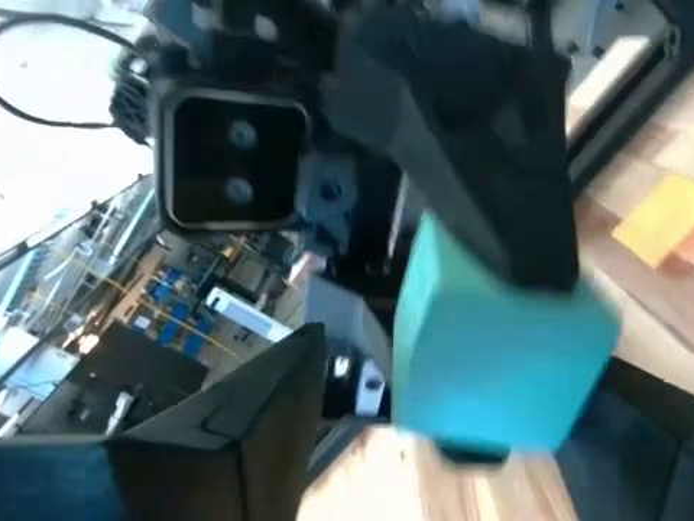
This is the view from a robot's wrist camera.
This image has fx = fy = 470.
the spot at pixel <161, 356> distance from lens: 5032 millimeters
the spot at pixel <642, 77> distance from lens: 440 millimeters
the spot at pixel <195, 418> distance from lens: 65 millimeters
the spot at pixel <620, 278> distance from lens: 347 millimeters
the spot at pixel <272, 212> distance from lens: 160 millimeters
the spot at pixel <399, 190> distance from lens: 147 millimeters
